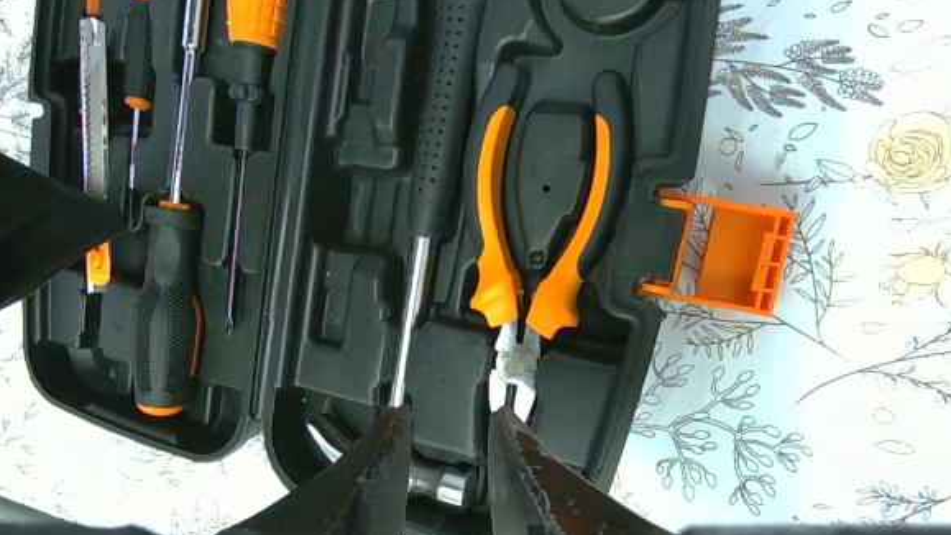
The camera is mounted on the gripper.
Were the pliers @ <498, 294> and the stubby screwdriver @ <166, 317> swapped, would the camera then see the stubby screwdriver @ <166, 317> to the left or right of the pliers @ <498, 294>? right
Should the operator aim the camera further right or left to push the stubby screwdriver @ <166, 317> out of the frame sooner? right
